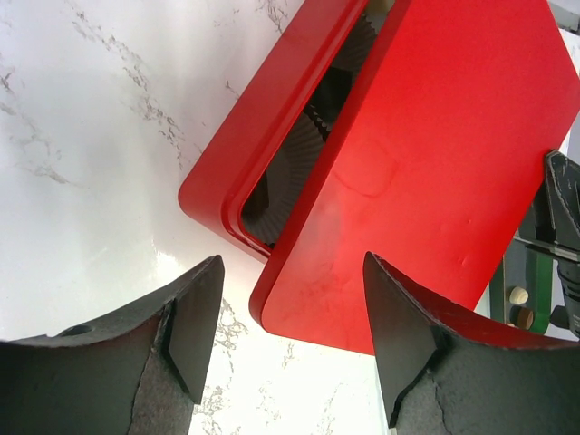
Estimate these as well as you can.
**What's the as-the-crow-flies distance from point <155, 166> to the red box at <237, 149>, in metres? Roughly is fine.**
0.05 metres

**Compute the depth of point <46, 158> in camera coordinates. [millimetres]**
160 millimetres

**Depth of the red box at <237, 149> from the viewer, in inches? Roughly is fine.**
7 inches

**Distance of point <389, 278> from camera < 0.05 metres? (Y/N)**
N

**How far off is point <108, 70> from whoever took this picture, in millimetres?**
169 millimetres

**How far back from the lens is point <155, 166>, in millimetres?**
190 millimetres

